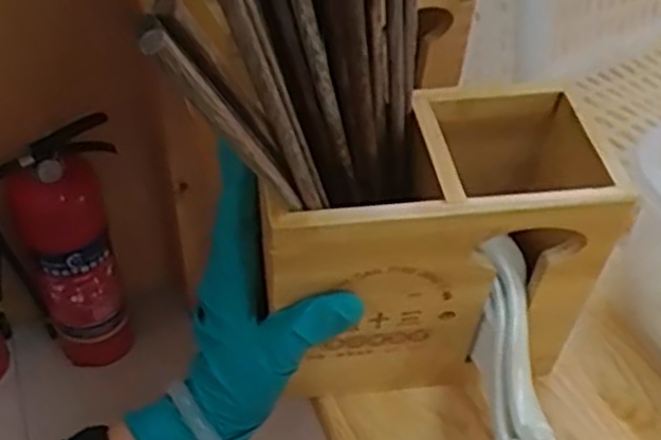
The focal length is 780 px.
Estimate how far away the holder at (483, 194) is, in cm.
41.9
